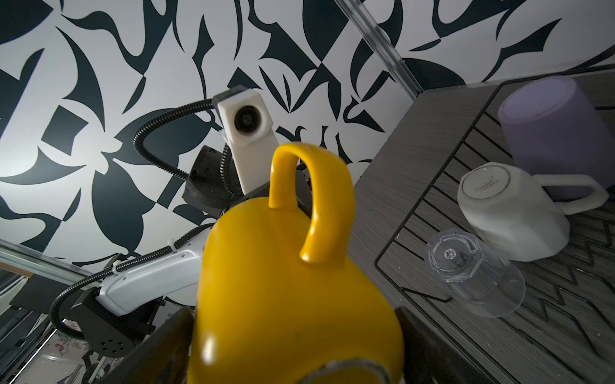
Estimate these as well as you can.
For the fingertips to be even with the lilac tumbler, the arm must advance 0.165m.
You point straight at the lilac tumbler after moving 0.251m to the right and 0.051m up.
